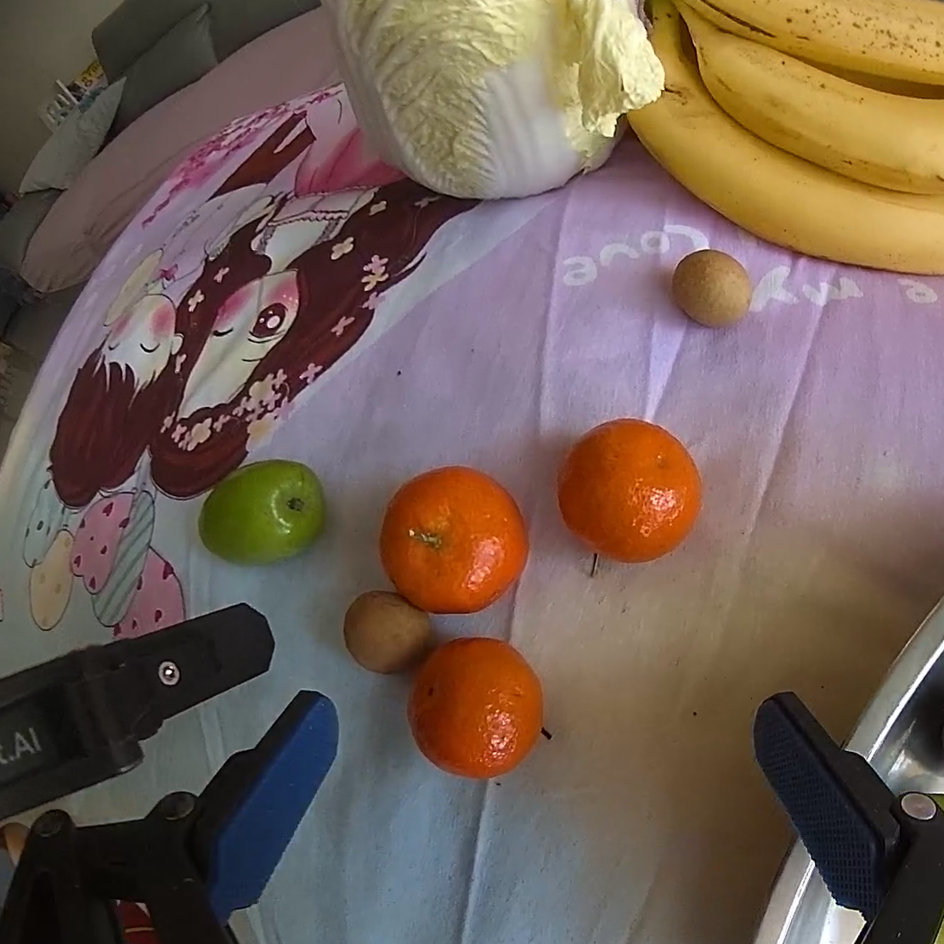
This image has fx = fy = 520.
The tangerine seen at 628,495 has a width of 4 cm.
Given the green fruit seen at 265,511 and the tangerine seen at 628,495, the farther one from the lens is the green fruit.
